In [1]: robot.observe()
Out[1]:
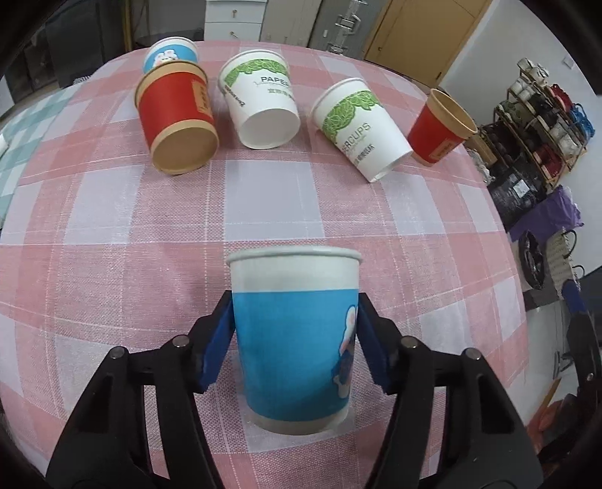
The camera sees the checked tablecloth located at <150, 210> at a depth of 15.4 centimeters.
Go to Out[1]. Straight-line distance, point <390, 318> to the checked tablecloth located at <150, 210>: 20.6 centimeters.
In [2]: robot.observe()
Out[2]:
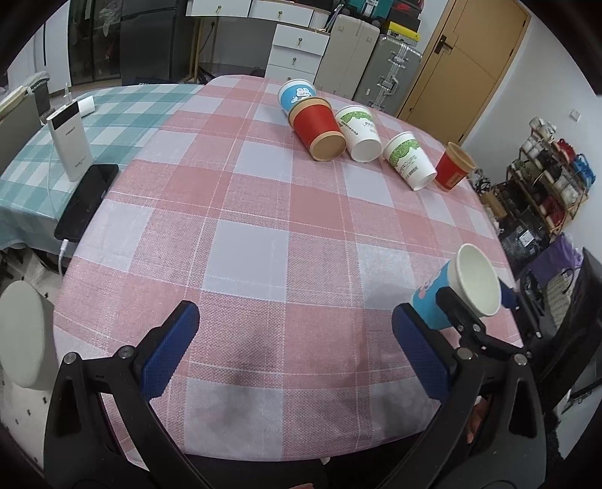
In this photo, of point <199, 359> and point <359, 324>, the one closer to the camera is point <199, 359>.
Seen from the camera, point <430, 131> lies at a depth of 207.0 centimeters.
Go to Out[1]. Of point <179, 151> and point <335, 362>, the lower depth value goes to point <335, 362>.
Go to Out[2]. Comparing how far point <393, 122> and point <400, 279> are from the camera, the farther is point <393, 122>.
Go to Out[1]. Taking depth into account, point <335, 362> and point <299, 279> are 4.1 centimeters apart.
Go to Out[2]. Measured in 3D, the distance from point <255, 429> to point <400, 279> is 21.3 centimeters.
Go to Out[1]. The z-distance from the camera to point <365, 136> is 17.5 centimeters.
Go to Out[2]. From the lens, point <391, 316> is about 21.3 centimeters away.
